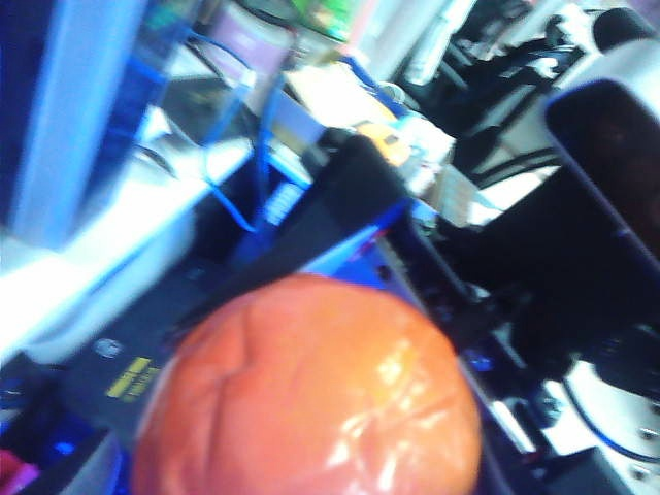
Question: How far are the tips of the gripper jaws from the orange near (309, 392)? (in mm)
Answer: 22 millimetres

